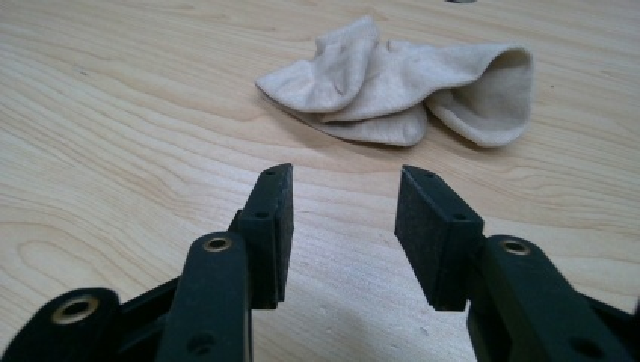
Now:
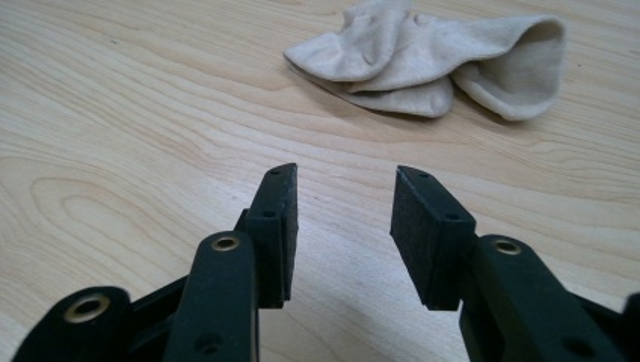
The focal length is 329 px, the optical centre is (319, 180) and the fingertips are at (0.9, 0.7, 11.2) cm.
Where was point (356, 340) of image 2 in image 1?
out of view
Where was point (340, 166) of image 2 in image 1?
[311, 200]
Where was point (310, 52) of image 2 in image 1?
[281, 81]
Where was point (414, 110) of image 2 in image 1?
[386, 140]
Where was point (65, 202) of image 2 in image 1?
[22, 249]
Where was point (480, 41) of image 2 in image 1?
[451, 69]
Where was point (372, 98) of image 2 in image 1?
[344, 128]
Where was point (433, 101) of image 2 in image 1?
[406, 130]
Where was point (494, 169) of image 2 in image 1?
[468, 199]
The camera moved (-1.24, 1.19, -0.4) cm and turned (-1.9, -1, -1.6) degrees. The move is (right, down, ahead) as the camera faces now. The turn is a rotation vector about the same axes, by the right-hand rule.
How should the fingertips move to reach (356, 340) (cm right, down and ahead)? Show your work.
In image 1: out of view, so can't triangulate
Estimated depth ≈ 12.5 cm
Right of the camera = (x - centre x) * depth / focal length = (356 - 319) * 12.5 / 329 = 1.4 cm
Down from the camera = (y - centre y) * depth / focal length = (340 - 180) * 12.5 / 329 = 6.1 cm
From the fingertips = (right, down, depth) - fingertips = (1.4, 6.1, 12.5) - (0.9, 0.7, 11.2) = (0.5, 5.4, 1.3) cm
Between the fingers? no
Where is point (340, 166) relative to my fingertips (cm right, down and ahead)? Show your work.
In image 1: (311, 200)
Lens distortion: small
Corrected for the turn = (311, 200) rotated by (1.9, 1, 1.6) degrees = (316, 189)
Shift in x = 316 - 340 = -24 px
Pixels from centre = 316 - 319 = -3 px
Depth = (focal length * move right - pixels from centre * move ahead) / shift = (329 * (-1.24) - (-3) * (-0.4)) / (-24) = (-407.96 - 1.2) / (-24) = -409.16 / (-24) = 17.0 cm
Right of the camera = (x - centre x) * depth / focal length = (340 - 319) * 17.0 / 329 = 1.1 cm
Down from the camera = (y - centre y) * depth / focal length = (166 - 180) * 17.0 / 329 = -0.7 cm
From the fingertips = (right, down, depth) - fingertips = (1.1, -0.7, 17.0) - (0.9, 0.7, 11.2) = (0.2, -1.4, 5.8) cm
Between the fingers? no
